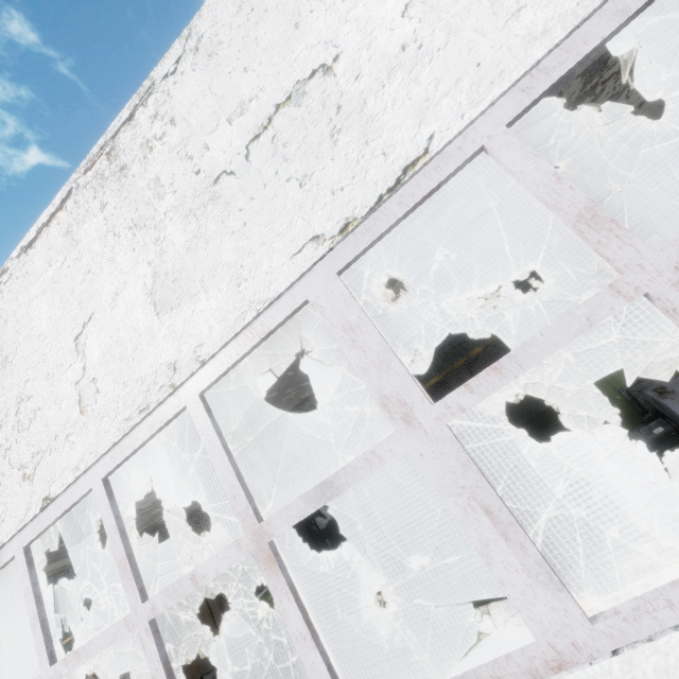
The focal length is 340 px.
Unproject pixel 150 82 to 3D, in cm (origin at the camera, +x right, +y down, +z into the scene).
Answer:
(-183, -248, 328)

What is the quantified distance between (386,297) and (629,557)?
22.8 ft

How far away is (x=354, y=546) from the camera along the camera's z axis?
614 inches

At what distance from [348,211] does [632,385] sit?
29.8 feet

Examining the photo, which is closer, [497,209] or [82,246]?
[82,246]

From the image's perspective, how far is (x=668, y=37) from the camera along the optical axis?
6000mm

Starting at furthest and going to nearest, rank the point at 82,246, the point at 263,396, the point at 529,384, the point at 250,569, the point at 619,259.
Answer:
the point at 529,384 → the point at 250,569 → the point at 263,396 → the point at 82,246 → the point at 619,259

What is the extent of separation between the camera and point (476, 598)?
21.2 feet

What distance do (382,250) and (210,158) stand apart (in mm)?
4232

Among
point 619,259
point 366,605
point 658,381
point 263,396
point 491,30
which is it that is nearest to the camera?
point 619,259

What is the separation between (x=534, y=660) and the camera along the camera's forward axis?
1628 millimetres

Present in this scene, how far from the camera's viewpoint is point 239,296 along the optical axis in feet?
8.34

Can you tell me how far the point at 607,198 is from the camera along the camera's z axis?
13109 millimetres

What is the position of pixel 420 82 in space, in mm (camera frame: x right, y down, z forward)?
(518, -1643, 2168)

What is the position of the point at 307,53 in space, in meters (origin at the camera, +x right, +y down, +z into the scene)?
(-0.24, -2.15, 2.56)

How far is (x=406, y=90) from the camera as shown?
220 centimetres

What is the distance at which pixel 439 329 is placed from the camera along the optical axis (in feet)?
52.0

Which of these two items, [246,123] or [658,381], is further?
[658,381]

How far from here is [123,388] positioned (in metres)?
2.92

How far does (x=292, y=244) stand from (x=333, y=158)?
0.65 meters

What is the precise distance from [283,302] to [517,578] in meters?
2.07

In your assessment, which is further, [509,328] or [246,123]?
[509,328]

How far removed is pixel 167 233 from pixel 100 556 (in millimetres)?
18328
